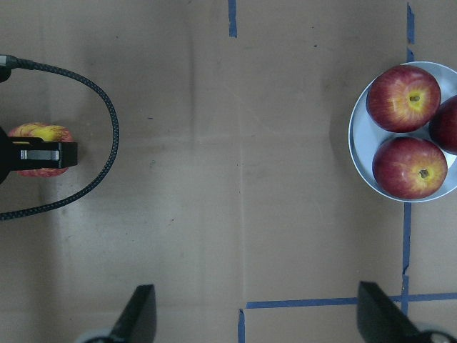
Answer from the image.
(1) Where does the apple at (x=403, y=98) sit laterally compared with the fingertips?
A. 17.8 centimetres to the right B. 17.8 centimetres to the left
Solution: A
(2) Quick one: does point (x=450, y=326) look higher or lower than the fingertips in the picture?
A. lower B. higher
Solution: A
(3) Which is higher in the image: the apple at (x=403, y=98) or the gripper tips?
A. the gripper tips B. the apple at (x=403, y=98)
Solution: B
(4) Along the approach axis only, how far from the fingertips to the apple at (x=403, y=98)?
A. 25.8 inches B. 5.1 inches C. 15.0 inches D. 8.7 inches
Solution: D
